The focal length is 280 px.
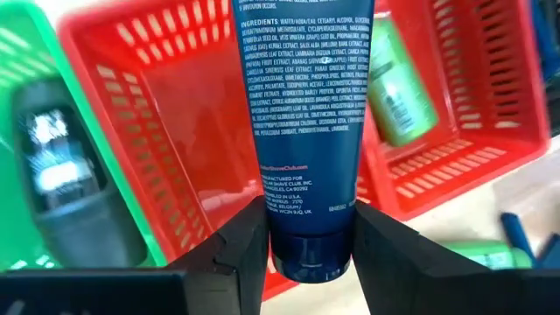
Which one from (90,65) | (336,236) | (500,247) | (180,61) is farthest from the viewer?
(500,247)

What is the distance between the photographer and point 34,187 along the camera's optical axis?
0.441 feet

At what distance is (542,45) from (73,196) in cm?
32.3

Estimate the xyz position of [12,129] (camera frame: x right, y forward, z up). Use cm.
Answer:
(-13.5, 14.0, 1.5)

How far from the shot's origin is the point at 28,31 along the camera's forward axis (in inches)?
4.58

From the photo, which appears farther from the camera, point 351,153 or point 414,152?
point 414,152

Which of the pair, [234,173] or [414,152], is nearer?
[234,173]

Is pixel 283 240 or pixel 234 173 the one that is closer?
pixel 283 240

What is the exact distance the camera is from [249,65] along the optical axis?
0.07 metres

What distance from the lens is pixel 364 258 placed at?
87 mm

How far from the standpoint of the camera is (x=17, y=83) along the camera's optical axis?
0.473 ft

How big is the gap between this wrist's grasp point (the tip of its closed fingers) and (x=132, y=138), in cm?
9.0

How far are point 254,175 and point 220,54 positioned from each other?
8.1 centimetres

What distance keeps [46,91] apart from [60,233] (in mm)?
72

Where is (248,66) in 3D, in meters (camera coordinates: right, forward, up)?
(-0.009, 0.074, 0.025)

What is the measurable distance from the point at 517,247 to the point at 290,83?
0.913ft

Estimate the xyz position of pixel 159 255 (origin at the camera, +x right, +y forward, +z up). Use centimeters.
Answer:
(-5.7, 13.0, -4.4)

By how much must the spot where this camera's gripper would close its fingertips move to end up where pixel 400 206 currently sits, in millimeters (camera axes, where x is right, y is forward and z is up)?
(56, 49, -7)

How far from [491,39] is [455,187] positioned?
0.10 m

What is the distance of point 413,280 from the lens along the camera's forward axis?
2.39 inches

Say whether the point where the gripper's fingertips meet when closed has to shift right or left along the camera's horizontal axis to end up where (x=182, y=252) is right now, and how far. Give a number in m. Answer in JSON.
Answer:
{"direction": "left", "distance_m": 0.060}

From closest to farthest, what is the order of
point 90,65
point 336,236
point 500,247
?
point 336,236 → point 90,65 → point 500,247

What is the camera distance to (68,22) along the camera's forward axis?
112mm

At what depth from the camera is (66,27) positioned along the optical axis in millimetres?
112

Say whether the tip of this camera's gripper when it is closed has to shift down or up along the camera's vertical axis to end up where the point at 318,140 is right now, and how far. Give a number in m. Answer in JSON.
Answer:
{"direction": "up", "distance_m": 0.024}

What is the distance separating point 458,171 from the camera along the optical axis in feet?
0.58

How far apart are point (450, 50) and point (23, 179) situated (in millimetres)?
272
